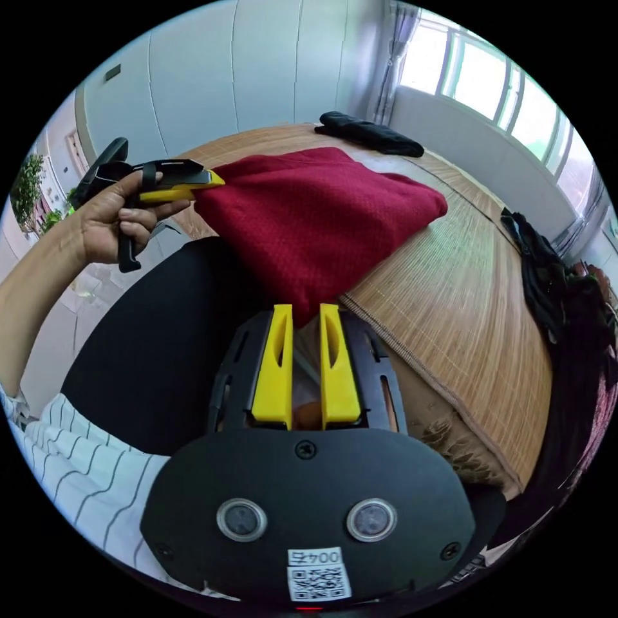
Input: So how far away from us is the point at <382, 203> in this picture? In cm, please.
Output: 22.3 centimetres
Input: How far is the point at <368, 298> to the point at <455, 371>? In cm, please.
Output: 18.1 centimetres
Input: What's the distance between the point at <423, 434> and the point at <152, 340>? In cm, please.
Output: 38.9 centimetres
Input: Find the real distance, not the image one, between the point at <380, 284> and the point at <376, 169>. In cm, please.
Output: 50.8 centimetres
